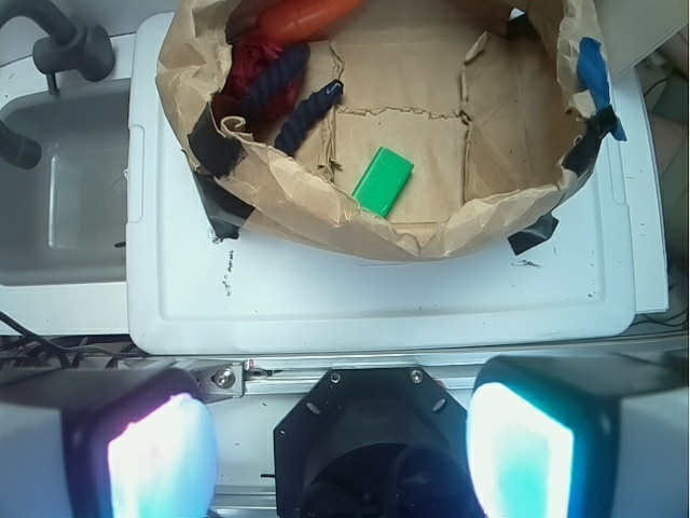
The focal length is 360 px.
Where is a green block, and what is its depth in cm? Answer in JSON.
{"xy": [384, 180], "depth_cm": 26.2}
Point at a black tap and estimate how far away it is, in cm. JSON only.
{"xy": [18, 147], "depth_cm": 32.3}
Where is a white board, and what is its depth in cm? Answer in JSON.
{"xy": [377, 301], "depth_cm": 27.7}
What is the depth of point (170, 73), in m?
0.189
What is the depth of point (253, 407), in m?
0.275
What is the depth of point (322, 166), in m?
0.278
